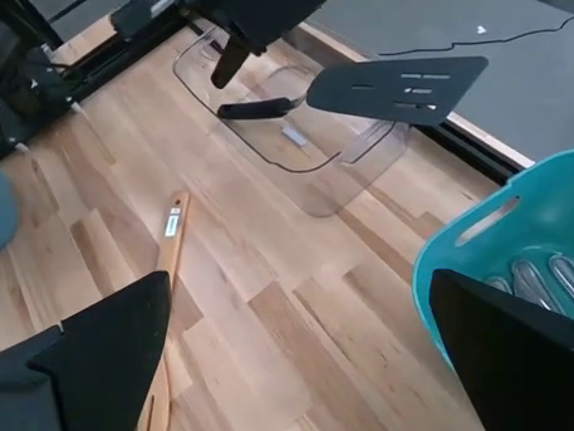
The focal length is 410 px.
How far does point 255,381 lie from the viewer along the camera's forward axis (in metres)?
0.386

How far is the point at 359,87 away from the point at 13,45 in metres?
0.505

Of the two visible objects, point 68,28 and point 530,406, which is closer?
point 530,406

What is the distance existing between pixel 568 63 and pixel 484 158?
1.449 metres

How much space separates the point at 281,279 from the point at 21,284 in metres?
0.345

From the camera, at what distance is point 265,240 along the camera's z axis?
45.8cm

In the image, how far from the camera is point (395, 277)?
0.405m

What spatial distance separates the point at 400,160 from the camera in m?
0.468

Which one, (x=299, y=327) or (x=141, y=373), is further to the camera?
(x=299, y=327)

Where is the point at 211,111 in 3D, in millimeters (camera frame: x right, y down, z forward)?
(-109, -150, 581)

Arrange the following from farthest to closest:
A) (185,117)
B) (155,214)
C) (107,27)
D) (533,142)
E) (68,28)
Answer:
(68,28)
(533,142)
(107,27)
(185,117)
(155,214)

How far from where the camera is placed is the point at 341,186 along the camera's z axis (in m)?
0.470

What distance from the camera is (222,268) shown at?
0.453 metres

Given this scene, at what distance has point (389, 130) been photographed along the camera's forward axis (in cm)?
48.9

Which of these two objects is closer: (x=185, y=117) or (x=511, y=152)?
(x=511, y=152)

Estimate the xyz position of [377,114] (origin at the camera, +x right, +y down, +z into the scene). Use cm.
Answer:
(8.0, -9.0, 36.8)

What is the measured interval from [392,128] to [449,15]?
63.48 inches

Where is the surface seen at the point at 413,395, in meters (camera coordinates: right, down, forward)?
(0.108, 0.154, 0.352)

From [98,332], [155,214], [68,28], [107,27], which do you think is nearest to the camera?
[98,332]

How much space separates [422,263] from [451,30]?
1.762 metres

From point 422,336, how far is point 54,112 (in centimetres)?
63.6

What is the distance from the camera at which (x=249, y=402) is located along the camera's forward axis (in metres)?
0.378

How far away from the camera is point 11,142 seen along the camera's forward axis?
627 mm
